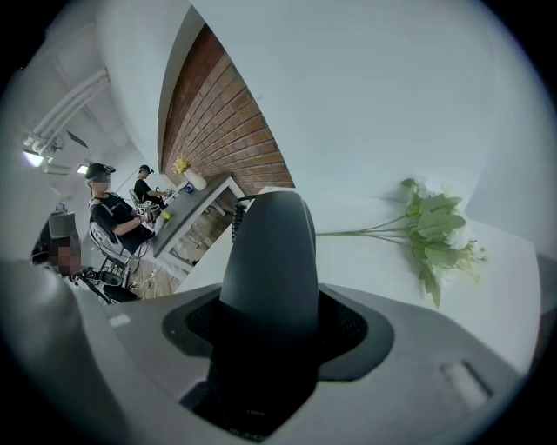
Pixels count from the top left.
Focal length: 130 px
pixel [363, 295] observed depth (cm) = 7
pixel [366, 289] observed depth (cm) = 16
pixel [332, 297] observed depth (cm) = 7
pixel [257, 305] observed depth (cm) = 7
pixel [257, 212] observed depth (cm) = 10
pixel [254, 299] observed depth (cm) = 7
